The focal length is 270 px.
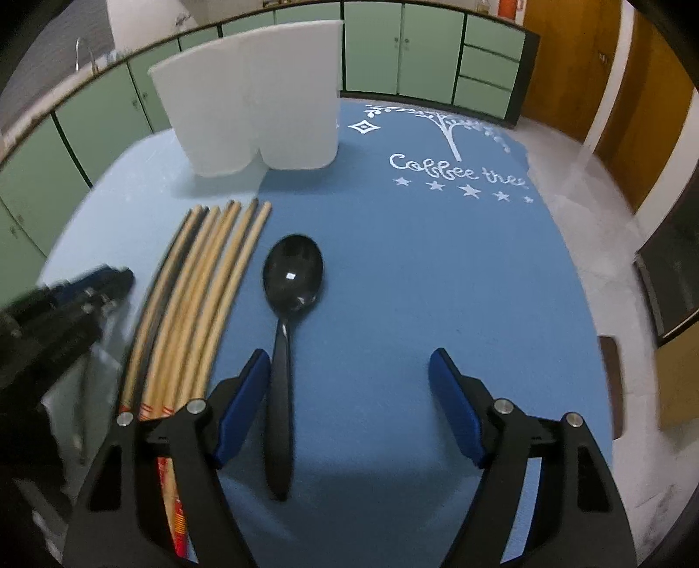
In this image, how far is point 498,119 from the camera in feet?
4.357

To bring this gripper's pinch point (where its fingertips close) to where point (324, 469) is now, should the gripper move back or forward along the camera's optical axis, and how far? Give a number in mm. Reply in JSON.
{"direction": "back", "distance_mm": 31}

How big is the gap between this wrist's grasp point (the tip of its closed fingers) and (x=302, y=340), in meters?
0.026

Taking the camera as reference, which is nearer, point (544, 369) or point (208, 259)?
point (544, 369)

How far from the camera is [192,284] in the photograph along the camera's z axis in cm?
14.5

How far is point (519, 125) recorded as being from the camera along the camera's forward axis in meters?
1.434

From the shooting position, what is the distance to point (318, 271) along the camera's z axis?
135 millimetres

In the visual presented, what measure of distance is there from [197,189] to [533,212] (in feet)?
0.963

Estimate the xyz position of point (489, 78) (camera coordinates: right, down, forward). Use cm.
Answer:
(85.6, -127.6, 110.8)

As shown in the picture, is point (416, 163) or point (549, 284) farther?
point (416, 163)

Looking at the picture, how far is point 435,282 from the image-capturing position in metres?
0.148

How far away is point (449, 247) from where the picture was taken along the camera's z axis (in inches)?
6.35

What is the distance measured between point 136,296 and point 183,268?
0.045 meters

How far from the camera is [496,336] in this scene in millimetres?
129

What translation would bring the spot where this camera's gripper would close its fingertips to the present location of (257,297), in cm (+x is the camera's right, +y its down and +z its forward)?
(-5.3, -3.0, 1.5)

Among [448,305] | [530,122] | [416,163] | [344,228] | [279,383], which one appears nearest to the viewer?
[279,383]

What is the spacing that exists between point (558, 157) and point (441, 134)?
1783mm

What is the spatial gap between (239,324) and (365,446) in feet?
0.294

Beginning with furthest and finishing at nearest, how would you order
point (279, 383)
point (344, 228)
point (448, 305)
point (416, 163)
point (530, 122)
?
point (530, 122), point (416, 163), point (344, 228), point (448, 305), point (279, 383)

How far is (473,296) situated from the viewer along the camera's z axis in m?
0.143

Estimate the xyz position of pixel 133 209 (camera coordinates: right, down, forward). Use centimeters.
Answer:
(-22.1, -7.7, 19.7)

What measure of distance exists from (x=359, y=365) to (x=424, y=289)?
0.181 ft

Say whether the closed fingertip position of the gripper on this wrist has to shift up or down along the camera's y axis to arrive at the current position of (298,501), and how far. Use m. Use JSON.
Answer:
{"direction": "down", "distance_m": 0.060}

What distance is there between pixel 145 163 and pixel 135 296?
8.85 inches

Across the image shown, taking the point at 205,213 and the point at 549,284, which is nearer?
the point at 549,284

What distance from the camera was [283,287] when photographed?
0.126 m

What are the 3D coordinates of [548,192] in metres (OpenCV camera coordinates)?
(0.993, -0.466, 1.005)
